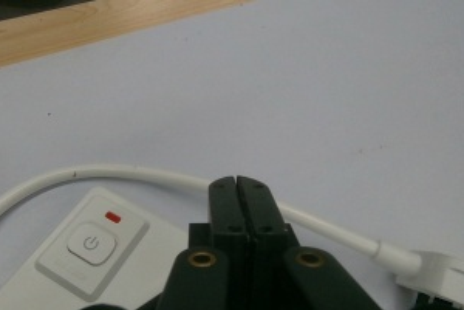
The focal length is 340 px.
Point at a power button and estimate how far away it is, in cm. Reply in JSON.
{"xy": [90, 242], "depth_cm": 13.2}
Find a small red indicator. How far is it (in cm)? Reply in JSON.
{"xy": [110, 216], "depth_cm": 14.0}
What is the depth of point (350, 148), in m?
0.206
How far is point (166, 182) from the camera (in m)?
0.174
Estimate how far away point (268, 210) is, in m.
0.088
